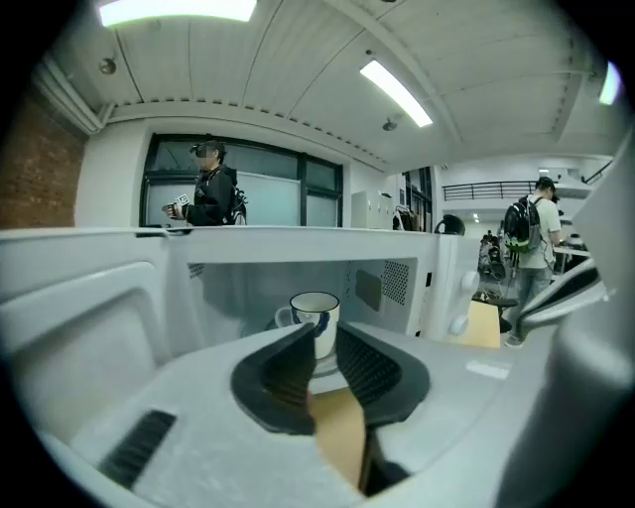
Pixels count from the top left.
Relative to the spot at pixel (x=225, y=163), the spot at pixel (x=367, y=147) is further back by 0.7 m.
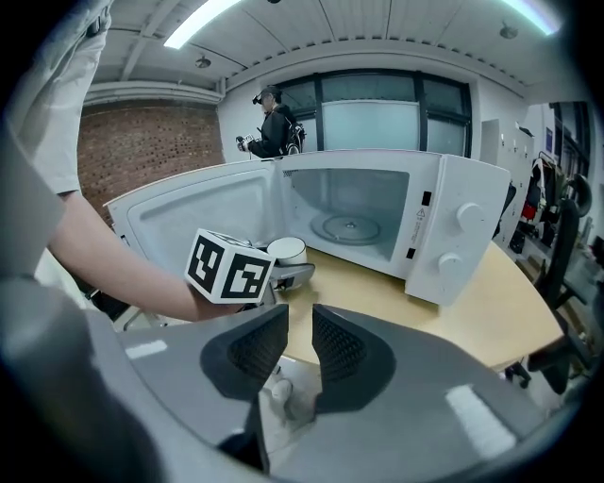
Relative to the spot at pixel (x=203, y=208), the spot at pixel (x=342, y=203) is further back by 0.3 m.
